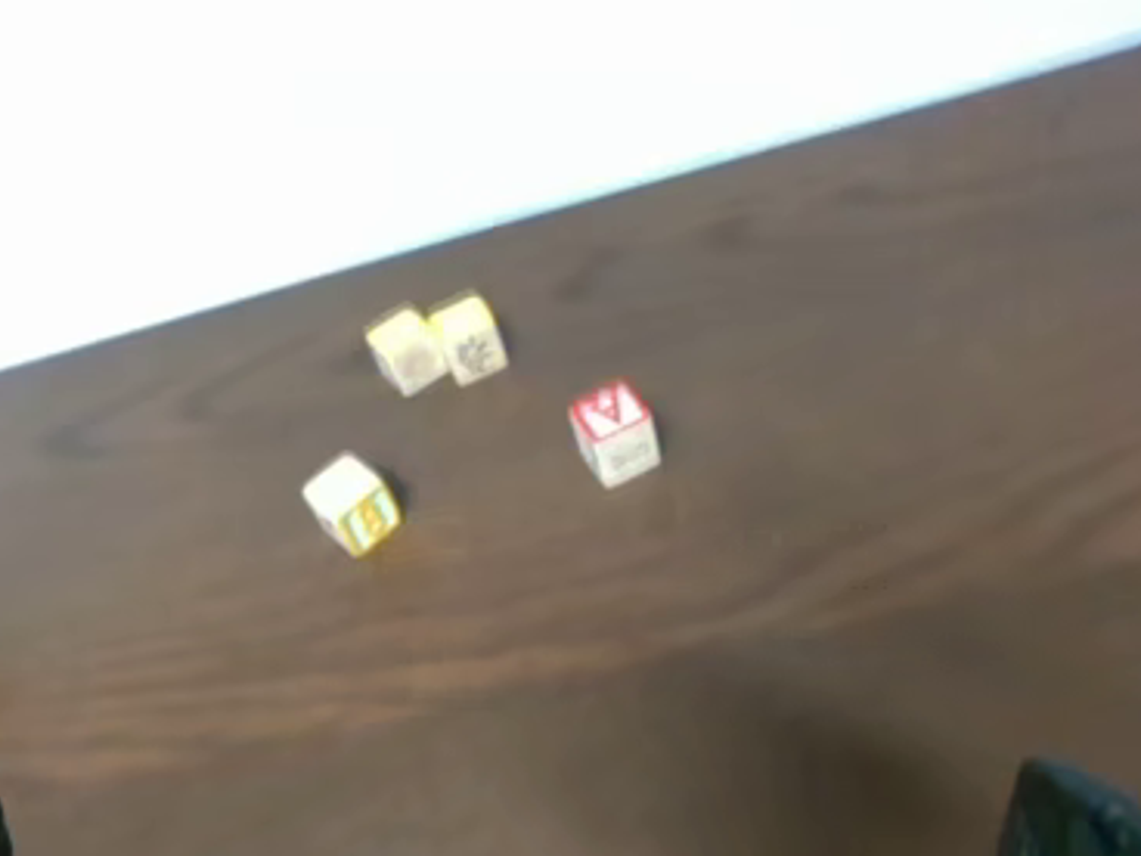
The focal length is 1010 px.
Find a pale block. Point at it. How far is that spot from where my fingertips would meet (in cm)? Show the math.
Where the fingertips would meet: at (481, 852), depth: about 9.5 cm
Pale block: at (463, 317), depth: about 52.7 cm
Ahead = object depth - fingertip depth = 52.7 - 9.5 = 43.2 cm
Right of the fingertips: about -1.0 cm
Down from the fingertips: about -12.1 cm
Distance = sqrt(ahead^2 + right^2 + down^2) = sqrt(43.2^2 + (-1.0)^2 + (-12.1)^2) = 44.9 cm
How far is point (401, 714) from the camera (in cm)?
41.2
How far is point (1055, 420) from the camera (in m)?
0.416
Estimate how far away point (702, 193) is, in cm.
59.8
